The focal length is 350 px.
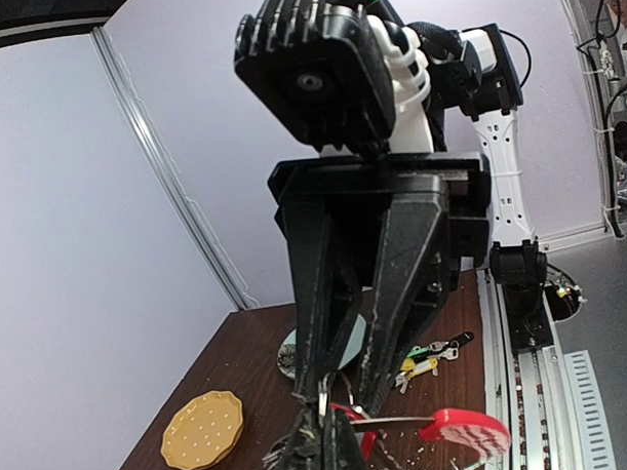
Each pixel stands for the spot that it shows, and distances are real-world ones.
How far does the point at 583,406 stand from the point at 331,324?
0.417m

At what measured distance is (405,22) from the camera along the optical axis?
54.2 cm

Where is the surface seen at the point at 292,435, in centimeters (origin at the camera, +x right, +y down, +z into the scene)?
(-0.5, 4.8, 7.3)

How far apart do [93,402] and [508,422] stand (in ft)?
2.502

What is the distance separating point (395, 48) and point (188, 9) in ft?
2.608

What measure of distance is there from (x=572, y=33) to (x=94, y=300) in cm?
110.7

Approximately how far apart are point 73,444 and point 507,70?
0.985 m

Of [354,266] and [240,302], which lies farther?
[240,302]

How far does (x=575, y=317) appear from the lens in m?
0.438

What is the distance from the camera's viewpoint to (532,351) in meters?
0.435

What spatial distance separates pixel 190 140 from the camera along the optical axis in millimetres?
830

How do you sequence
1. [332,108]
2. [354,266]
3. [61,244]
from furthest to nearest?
[61,244] > [354,266] > [332,108]

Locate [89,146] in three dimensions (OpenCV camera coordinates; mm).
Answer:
(-553, -223, 715)

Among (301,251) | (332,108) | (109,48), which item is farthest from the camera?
(109,48)

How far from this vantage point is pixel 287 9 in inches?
2.84

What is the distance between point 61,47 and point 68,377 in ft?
2.635

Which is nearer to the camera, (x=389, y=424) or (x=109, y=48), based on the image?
(x=389, y=424)

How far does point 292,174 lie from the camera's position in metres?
0.152

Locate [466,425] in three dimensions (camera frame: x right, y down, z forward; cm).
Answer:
(5.2, 6.4, 9.7)

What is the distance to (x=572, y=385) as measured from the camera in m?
0.347

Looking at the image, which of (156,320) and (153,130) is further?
(153,130)

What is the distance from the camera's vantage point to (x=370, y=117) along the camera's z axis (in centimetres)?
9.5

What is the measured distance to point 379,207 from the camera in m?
0.133
